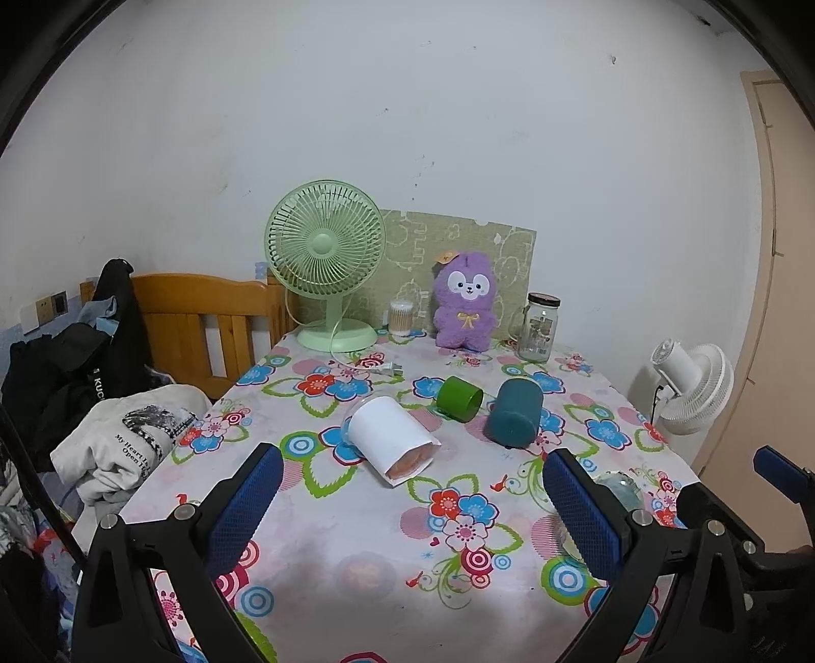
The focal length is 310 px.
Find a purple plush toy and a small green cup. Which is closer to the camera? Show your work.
Purple plush toy: at (465, 286), depth ~ 65.5 cm
Small green cup: at (459, 399), depth ~ 40.8 cm
Compare the depths: 40.8 < 65.5
Closer: small green cup
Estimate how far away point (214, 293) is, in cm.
69.4
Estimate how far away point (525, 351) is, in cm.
64.8
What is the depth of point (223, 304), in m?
0.705
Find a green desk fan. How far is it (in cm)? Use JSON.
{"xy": [324, 243], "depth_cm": 48.6}
